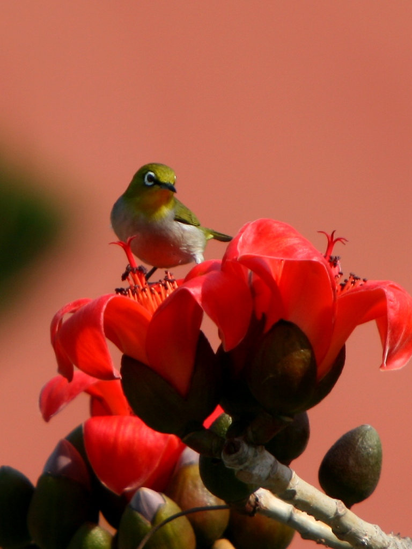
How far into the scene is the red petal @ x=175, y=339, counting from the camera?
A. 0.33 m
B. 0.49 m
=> B
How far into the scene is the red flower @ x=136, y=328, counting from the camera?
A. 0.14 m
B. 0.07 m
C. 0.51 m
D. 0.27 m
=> C
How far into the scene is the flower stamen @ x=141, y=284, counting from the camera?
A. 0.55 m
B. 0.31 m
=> A
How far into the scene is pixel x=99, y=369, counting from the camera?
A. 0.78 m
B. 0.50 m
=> B
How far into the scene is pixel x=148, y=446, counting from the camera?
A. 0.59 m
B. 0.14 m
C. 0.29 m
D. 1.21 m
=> A
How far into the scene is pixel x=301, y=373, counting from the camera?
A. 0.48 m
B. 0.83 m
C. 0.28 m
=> A
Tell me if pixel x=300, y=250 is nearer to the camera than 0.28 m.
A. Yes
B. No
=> B
